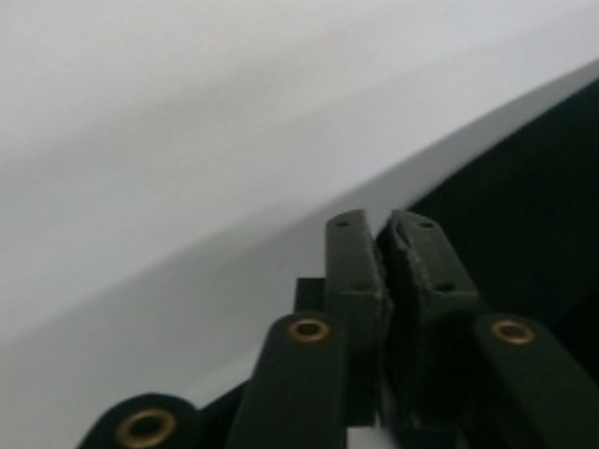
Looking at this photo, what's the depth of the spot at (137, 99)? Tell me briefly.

Approximately 16.0 centimeters.

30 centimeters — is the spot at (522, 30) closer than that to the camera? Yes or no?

Yes

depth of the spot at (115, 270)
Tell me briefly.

Around 14.1 centimeters.

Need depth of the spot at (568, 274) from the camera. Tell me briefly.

Close to 14.6 centimeters.

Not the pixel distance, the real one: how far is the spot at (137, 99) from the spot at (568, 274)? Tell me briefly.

approx 14.5 centimeters

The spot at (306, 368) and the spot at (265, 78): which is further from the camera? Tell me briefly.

The spot at (265, 78).

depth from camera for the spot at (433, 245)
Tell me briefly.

Depth: 9.3 centimeters.

